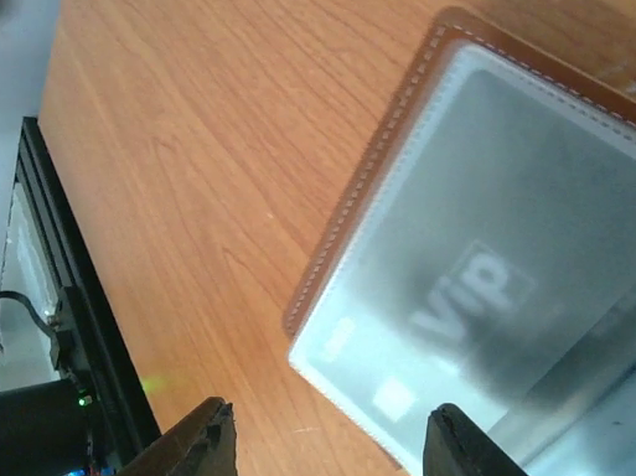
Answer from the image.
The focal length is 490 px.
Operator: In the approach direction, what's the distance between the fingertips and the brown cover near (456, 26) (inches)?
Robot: approx. 2.6 in
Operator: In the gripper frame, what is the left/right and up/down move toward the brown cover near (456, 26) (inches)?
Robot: 1.2 in right; 2.7 in up
